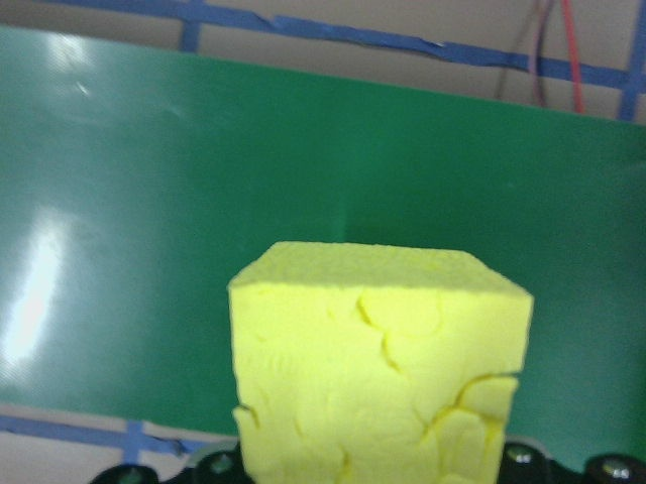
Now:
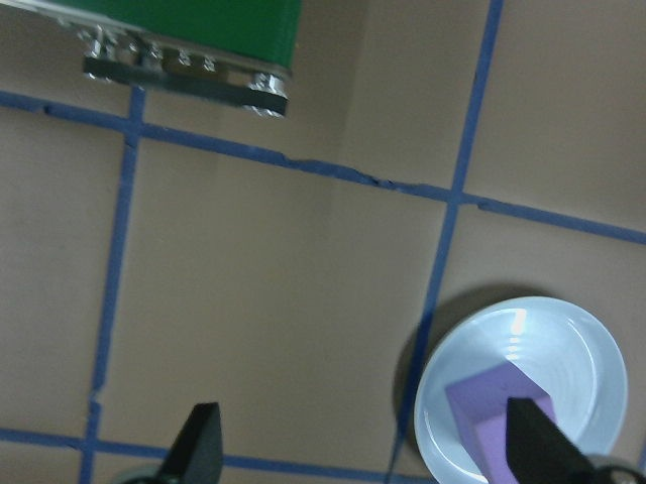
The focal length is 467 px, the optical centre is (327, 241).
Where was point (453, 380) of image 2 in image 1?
out of view
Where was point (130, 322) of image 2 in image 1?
out of view
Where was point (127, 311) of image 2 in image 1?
out of view
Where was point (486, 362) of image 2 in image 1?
out of view
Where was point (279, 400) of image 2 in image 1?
out of view
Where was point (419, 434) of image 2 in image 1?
out of view
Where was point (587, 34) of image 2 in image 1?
out of view
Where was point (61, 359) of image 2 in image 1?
out of view
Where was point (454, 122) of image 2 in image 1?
out of view
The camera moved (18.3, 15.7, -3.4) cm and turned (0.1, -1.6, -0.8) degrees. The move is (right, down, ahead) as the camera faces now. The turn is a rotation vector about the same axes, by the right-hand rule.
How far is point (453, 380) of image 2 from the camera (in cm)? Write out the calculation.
Match in image 1: out of view, so can't triangulate
Depth ≈ 38.5 cm
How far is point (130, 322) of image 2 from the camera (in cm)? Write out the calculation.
Match in image 1: out of view, so can't triangulate
Depth ≈ 35.1 cm
